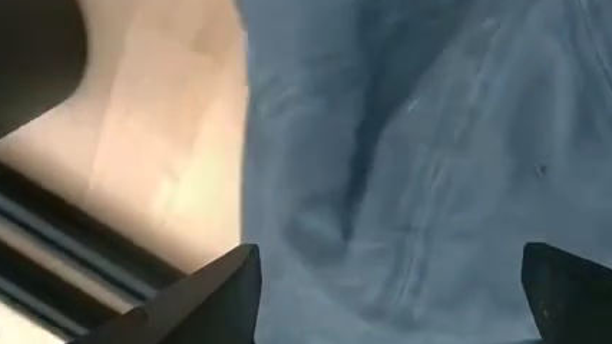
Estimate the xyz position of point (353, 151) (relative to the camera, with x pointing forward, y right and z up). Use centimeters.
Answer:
(16.7, 1.7, 0.7)

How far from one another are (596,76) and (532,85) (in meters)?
0.02

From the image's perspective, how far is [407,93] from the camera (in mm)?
161

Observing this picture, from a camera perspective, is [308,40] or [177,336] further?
[308,40]

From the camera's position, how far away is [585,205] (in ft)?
0.50

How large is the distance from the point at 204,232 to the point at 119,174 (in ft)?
0.15

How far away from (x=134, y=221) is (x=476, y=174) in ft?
0.53

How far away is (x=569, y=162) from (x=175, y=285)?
0.13 metres

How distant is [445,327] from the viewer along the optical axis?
0.567ft

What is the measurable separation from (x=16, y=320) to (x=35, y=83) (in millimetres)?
136

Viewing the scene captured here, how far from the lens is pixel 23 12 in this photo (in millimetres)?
169

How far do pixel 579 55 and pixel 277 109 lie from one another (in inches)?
4.03

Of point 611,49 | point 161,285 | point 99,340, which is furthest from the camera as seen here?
point 161,285

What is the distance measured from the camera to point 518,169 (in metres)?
0.16

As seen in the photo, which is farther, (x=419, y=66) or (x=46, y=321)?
(x=46, y=321)

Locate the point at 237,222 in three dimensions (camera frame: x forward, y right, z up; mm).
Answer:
(212, -30, -23)

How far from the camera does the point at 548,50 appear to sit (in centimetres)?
14.4

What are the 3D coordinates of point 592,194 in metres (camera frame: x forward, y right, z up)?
(0.151, 0.098, -0.008)

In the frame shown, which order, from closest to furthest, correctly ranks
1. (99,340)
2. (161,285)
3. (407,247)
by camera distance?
(99,340), (407,247), (161,285)

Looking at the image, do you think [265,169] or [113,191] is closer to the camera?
[265,169]

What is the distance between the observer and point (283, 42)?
16.2 centimetres

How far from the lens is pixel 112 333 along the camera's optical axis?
6.8 centimetres

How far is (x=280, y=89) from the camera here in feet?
0.55
